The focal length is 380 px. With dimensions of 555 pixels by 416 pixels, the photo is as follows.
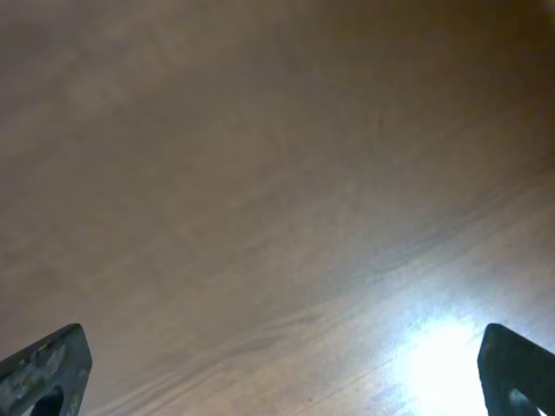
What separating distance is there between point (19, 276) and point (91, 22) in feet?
0.817

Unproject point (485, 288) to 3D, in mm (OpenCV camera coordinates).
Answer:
(213, 82, 377)

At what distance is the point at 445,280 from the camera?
37.4cm

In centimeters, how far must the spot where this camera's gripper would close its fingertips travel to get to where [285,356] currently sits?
29.0

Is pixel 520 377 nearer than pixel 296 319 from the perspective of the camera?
Yes

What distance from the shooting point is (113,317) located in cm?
35.5

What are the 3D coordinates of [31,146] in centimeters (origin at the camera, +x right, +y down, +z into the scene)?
(-23.0, -5.8, 35.4)

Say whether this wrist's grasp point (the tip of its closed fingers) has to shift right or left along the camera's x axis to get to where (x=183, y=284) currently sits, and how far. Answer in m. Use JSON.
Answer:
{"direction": "left", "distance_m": 0.092}

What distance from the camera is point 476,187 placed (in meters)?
0.378

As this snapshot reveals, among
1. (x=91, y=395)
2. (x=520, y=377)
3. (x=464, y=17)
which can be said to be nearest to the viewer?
(x=520, y=377)

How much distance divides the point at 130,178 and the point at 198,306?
0.138 m

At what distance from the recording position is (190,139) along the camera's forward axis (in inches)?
14.29

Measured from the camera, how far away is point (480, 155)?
14.94 inches

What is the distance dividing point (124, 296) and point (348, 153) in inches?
10.07

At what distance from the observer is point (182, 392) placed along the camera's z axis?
35.7 centimetres

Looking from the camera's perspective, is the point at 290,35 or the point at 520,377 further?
the point at 290,35

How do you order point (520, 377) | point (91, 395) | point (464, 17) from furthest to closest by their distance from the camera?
1. point (464, 17)
2. point (91, 395)
3. point (520, 377)

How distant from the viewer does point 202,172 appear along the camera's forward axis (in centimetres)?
36.3

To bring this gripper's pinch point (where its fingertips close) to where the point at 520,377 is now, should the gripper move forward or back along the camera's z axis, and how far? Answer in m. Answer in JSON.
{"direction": "back", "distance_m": 0.019}

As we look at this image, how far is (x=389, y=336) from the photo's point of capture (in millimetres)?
370

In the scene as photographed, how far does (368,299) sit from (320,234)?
81 millimetres

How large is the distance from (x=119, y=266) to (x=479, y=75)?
408 millimetres

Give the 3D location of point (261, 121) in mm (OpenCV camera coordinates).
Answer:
(-15, -84, 367)

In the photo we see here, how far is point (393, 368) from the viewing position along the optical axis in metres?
0.369

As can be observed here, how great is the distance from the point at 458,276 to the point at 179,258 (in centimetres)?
27.8

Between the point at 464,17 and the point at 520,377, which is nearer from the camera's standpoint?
the point at 520,377

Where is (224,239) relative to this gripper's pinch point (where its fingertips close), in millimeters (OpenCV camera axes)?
(-53, -4, 268)
